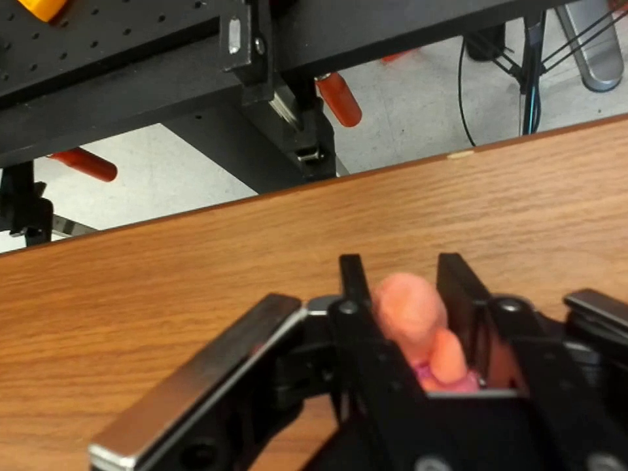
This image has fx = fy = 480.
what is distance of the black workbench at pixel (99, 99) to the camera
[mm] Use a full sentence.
The range from the camera to the black workbench at pixel (99, 99) is 315 mm.

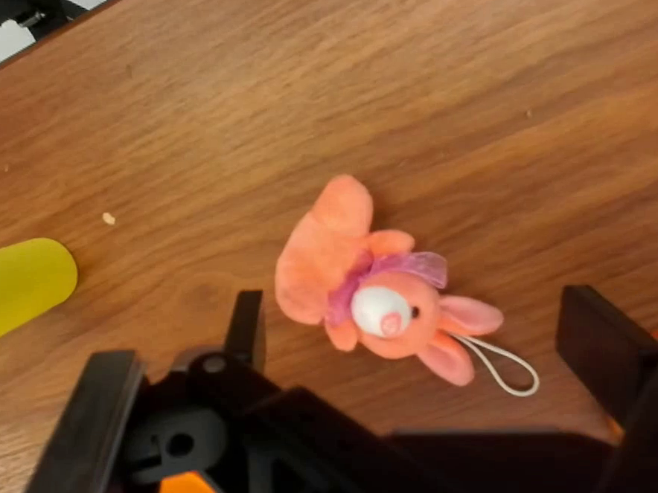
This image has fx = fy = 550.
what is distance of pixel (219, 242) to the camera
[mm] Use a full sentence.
The range from the camera to pixel (219, 242) is 224 mm.

